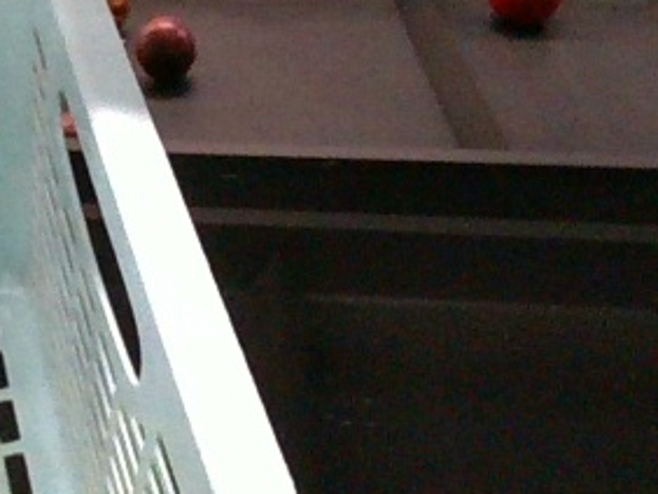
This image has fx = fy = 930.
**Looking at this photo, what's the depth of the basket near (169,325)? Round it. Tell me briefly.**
The depth is 23cm.

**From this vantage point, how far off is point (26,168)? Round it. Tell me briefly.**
39cm from the camera.

